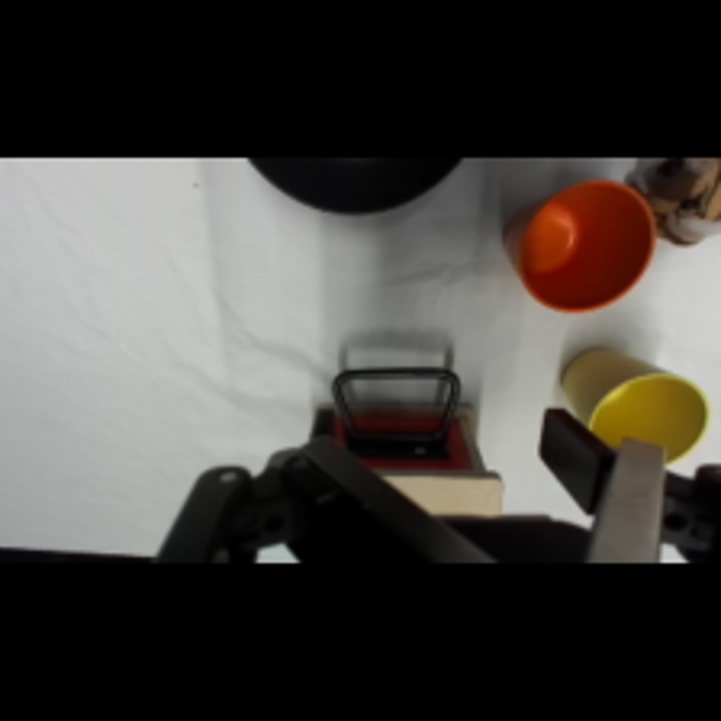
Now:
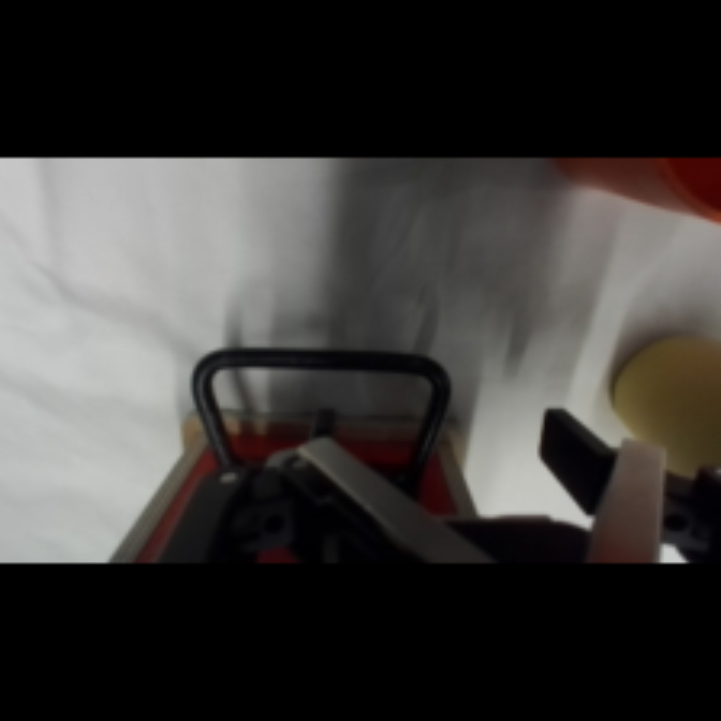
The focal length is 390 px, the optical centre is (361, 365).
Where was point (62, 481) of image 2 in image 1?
[244, 448]
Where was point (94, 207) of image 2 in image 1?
[275, 302]
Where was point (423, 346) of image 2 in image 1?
[448, 363]
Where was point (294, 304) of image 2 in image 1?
[375, 344]
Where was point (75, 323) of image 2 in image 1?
[260, 360]
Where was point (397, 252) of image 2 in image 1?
[430, 314]
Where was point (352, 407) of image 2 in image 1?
[409, 399]
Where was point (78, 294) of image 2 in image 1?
[263, 345]
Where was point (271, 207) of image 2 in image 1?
[364, 296]
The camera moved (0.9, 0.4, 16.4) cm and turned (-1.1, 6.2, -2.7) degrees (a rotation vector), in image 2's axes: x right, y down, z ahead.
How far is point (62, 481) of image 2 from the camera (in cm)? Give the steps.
In image 1: (244, 448)
Lens distortion: small
Without the rotation = (244, 448) rotated by (1.1, -6.2, 2.7) degrees = (193, 437)
Parallax in x = 193 - 62 = 131 px
Pixels from centre = 193 - 361 = -168 px
Depth = (focal length × move right - pixels from centre × move ahead) / parallax = (390 × 0.9 - (-168) × 16.4) / 131 = (351 - (-2755.2)) / 131 = 3106.2 / 131 = 23.7 cm
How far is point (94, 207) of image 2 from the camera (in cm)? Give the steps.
In image 1: (275, 302)
Lens distortion: small
Without the rotation = (275, 302) rotated by (1.1, -6.2, 2.7) degrees = (233, 287)
Parallax in x = 233 - 94 = 139 px
Pixels from centre = 233 - 361 = -128 px
Depth = (focal length × move right - pixels from centre × move ahead) / parallax = (390 × 0.9 - (-128) × 16.4) / 139 = (351 - (-2099.2)) / 139 = 2450.2 / 139 = 17.6 cm
